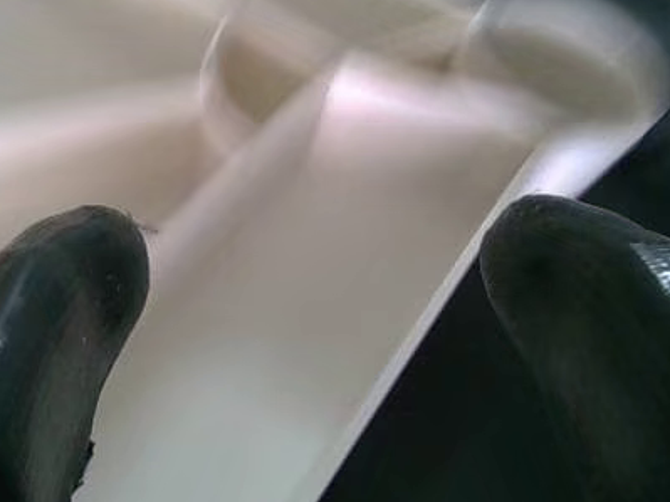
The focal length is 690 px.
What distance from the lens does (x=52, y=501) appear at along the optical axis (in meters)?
0.07

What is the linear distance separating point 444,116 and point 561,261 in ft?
0.45

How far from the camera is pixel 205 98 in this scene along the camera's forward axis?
0.20 metres

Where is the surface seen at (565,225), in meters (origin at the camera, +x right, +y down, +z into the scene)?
(0.028, -0.003, 0.086)

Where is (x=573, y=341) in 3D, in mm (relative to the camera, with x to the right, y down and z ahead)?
(27, 10, 83)

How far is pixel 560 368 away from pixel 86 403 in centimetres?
5.6

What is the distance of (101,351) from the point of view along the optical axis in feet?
0.27

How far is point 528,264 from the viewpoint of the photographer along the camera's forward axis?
9.2 centimetres

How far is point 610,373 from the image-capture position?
7.6cm

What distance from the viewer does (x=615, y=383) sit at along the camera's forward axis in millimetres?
75

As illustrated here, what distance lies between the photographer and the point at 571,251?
82 mm

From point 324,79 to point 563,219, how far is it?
0.446 feet

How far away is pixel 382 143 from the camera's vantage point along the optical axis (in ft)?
0.71

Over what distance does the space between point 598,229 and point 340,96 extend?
136mm

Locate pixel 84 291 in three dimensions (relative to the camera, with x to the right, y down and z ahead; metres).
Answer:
(-0.028, 0.005, 0.076)

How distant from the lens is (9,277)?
0.07m
